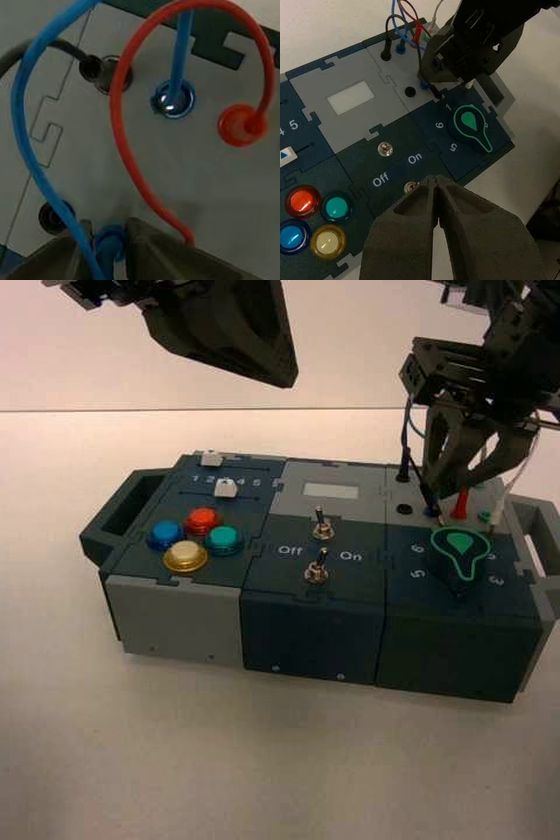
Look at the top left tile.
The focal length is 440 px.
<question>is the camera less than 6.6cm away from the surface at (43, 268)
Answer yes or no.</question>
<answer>No</answer>
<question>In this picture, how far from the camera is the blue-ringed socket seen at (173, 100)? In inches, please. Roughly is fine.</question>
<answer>6</answer>
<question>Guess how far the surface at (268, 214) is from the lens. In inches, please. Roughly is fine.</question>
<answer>6</answer>
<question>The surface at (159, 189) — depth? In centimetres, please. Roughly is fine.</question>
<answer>15</answer>
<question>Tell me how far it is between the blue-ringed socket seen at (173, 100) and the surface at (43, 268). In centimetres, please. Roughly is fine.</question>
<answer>7</answer>
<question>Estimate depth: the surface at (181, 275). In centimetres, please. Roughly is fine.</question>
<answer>9</answer>
